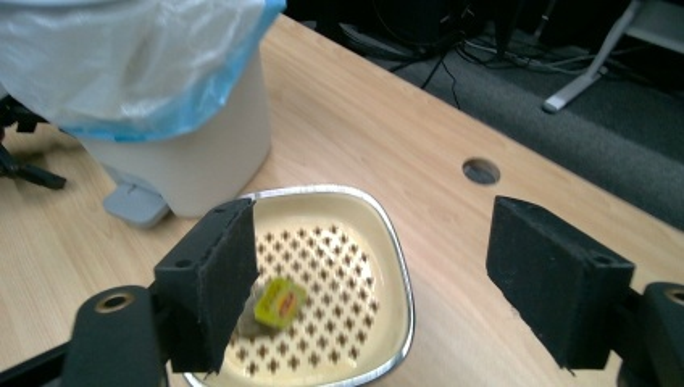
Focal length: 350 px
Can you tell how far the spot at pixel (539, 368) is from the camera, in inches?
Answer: Approximately 12 in.
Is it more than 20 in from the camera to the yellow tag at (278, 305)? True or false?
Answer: False.
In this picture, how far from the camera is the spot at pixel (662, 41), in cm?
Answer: Approximately 146 cm.
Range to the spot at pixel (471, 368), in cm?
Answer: Approximately 31 cm.
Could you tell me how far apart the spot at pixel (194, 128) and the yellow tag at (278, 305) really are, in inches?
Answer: Approximately 6 in.
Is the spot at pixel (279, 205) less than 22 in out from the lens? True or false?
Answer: True.
